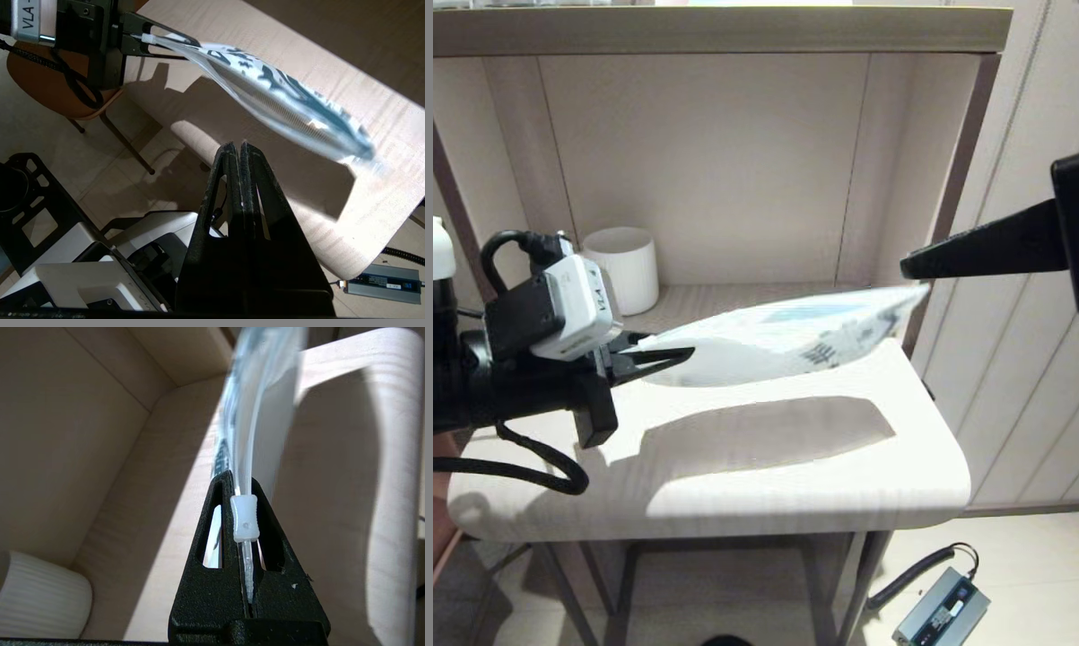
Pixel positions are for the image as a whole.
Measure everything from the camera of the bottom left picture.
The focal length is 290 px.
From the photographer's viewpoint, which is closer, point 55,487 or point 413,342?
point 413,342

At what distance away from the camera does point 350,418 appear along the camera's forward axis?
0.825ft

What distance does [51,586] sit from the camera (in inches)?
10.87

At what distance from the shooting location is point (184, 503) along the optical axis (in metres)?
0.313

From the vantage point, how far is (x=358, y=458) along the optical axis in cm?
23.0

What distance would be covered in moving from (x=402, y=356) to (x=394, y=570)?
0.645 ft

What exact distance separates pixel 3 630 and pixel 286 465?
283mm

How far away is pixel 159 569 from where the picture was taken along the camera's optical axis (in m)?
0.282

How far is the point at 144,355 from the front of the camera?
42.4cm

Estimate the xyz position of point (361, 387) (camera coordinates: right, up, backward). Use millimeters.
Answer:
(134, 89, -262)

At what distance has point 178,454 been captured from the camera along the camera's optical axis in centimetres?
36.5

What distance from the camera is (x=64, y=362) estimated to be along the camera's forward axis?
1.182 feet

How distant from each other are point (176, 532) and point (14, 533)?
190 millimetres

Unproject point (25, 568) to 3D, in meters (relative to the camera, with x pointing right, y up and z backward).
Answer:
(-0.174, -0.076, -0.263)

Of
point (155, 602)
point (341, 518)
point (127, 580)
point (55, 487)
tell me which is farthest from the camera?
point (55, 487)

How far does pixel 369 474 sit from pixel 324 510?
43mm

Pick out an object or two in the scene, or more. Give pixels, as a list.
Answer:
- white zip slider [244,518]

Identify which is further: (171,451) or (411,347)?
(171,451)
